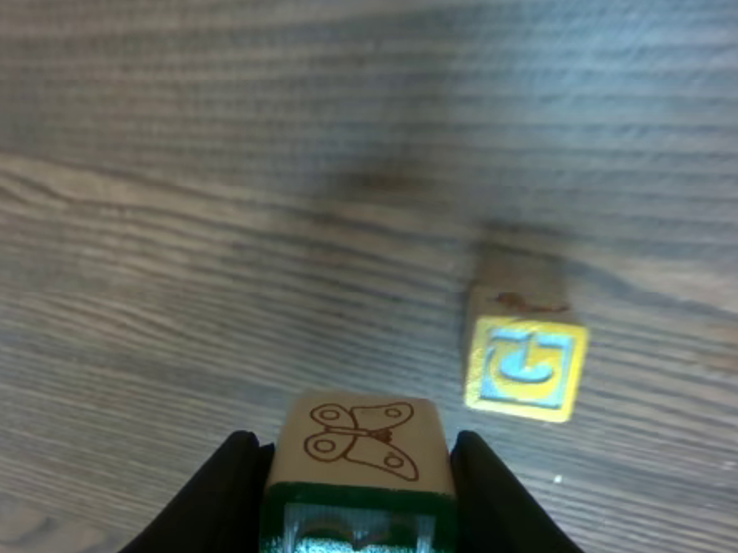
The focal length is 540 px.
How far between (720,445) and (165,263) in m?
0.200

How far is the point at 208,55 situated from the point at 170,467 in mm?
161

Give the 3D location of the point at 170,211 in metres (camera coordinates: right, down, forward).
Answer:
(-0.071, -0.023, 0.188)

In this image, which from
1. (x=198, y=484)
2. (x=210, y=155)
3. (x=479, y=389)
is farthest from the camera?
(x=210, y=155)

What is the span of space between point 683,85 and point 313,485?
0.493 feet

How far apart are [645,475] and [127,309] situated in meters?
0.196

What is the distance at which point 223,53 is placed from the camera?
0.561 feet

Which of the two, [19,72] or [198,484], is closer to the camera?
[198,484]

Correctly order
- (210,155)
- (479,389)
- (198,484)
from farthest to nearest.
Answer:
(210,155) → (479,389) → (198,484)

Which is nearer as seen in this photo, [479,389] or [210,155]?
[479,389]

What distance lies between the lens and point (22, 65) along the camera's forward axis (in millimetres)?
181

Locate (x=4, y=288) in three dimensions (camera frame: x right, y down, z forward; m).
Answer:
(-0.146, 0.005, 0.207)

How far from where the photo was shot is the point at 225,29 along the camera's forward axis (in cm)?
16.9

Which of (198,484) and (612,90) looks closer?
(198,484)

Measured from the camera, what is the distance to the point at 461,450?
86 mm

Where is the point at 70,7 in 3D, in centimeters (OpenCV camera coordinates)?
(-10.0, -9.0, 17.4)

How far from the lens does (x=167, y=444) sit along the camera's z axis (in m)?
0.216

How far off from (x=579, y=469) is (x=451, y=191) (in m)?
0.108

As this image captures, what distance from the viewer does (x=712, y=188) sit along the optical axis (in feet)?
0.532

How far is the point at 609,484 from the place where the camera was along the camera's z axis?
0.633 ft

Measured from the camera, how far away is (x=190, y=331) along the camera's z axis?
20.0 centimetres

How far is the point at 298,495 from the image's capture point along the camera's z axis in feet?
0.257

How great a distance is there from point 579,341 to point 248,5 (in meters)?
0.140
